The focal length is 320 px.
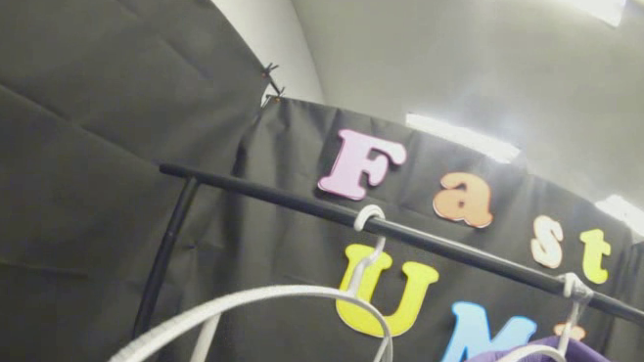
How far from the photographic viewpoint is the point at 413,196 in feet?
3.819

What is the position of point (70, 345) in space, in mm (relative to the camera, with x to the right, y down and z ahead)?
(-684, 460, 526)

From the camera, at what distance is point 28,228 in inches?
19.22

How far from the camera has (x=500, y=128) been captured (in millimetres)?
2718

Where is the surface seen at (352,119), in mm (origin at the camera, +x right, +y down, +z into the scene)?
(140, -318, 1391)

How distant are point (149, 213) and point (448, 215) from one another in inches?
40.75

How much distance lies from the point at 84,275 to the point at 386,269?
3.097ft

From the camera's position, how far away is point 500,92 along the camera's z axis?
2301 millimetres

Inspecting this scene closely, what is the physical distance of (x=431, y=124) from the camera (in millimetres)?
3120

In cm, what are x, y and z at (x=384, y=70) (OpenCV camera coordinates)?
(56.2, -114.9, 264.0)

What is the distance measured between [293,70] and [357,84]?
0.941 m

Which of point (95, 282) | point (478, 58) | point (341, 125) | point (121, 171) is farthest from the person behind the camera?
point (478, 58)

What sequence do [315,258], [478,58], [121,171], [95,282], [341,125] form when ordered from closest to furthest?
1. [95,282]
2. [121,171]
3. [315,258]
4. [341,125]
5. [478,58]

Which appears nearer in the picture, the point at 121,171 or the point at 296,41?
the point at 121,171

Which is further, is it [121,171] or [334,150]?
[334,150]

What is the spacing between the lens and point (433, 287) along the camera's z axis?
0.961m

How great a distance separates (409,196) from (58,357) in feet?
4.344

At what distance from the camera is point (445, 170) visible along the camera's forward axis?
122.8 centimetres

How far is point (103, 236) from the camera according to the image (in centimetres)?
68.8

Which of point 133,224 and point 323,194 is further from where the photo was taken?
point 323,194

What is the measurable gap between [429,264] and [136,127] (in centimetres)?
107.1

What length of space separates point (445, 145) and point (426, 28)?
137.5cm

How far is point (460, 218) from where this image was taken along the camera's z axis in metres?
1.100
